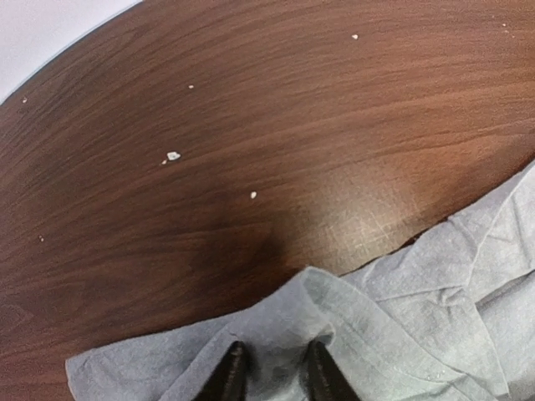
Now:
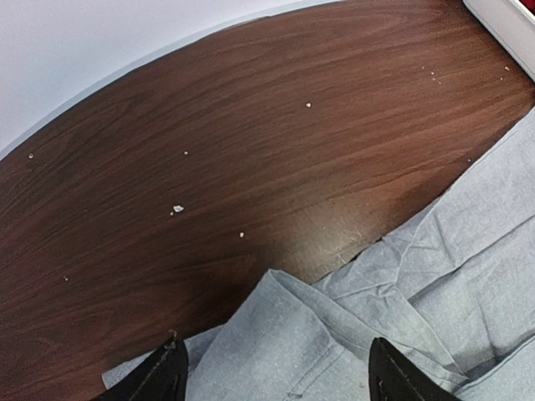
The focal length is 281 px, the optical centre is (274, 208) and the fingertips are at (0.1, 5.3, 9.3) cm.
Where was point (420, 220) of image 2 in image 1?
[503, 200]
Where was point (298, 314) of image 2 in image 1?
[323, 322]
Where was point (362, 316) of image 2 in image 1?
[413, 329]
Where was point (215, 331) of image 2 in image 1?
[203, 327]
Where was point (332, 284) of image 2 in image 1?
[375, 278]
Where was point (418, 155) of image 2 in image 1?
[493, 115]
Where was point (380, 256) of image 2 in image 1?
[448, 243]
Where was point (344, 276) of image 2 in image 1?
[395, 269]
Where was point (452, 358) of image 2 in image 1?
[507, 388]
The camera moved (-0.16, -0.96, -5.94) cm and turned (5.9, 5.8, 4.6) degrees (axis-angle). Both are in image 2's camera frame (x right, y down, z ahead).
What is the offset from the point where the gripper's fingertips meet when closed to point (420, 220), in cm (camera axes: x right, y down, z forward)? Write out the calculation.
Match in image 1: (503, 200)
Lens distortion: too large to triangulate
Depth ≈ 18.2 cm
Right of the camera ≈ 10.4 cm
Down from the camera ≈ 0.9 cm
From the fingertips = (right, down, depth) - fingertips = (10.4, 0.9, 18.2) - (0.1, 5.3, 9.3) = (10.3, -4.4, 8.9) cm
Between the fingers? no
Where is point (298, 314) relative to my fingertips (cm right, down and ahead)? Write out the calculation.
Match in image 1: (323, 322)
Lens distortion: small
Corrected for the turn = (323, 322) rotated by (-5.9, -5.8, -4.6) degrees = (306, 352)
Disparity in y = 352 - 314 = 38 px
Pixels from centre = 352 - 208 = 144 px
Depth = (focal length * move down - pixels from centre * move ahead) / disparity = (281 * (-0.96) - 144 * (-5.94)) / 38 = (-269.76 - (-855.36)) / 38 = 585.6 / 38 = 15.4 cm
Right of the camera ≈ 1.4 cm
Down from the camera ≈ 6.1 cm
From the fingertips = (right, down, depth) - fingertips = (1.4, 6.1, 15.4) - (0.1, 5.3, 9.3) = (1.3, 0.8, 6.1) cm
Between the fingers? no
